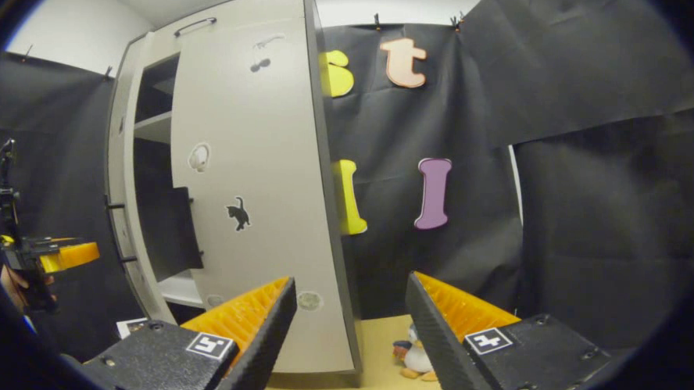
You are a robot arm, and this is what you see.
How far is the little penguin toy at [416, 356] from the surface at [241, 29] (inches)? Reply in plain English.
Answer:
Estimated: 38.1 inches.
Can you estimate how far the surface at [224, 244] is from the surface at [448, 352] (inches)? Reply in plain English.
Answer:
I get 16.1 inches.
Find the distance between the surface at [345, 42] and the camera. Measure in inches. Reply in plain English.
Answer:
The depth is 34.7 inches.
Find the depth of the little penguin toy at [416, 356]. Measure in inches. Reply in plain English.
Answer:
It's 20.7 inches away.
